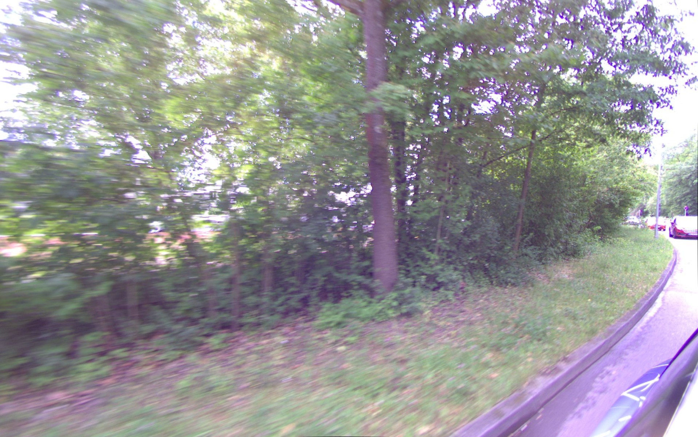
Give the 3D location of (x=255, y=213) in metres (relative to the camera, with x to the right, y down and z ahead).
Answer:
(-1.11, -0.01, 4.53)

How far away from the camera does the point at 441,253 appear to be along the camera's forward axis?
6.32 metres

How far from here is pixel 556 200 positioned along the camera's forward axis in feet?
34.5

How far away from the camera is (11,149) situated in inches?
124

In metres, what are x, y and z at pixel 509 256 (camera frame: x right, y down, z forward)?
(3.48, 0.86, 7.63)

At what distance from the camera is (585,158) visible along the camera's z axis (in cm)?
1099

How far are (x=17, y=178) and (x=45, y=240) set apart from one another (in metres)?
0.70

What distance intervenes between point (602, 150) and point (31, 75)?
13.9 meters

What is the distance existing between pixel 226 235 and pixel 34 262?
6.13 feet

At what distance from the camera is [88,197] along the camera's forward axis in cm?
335

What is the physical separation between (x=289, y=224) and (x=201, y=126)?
1653mm

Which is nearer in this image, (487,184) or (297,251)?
(297,251)

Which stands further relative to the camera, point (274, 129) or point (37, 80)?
point (274, 129)

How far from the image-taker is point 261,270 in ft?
21.2

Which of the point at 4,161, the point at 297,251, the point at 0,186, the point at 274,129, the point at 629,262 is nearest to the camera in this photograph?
the point at 0,186

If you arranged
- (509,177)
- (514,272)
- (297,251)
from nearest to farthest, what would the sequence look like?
(297,251), (514,272), (509,177)

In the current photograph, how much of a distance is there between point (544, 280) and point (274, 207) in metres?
5.69

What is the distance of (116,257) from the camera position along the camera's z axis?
13.2 feet

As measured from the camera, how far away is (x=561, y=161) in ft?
33.8

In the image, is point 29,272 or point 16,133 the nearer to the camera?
point 16,133

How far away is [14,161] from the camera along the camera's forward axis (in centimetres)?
319

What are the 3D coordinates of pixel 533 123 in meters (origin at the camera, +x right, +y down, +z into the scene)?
(4.37, -2.03, 8.36)

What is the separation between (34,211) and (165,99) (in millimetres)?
1815
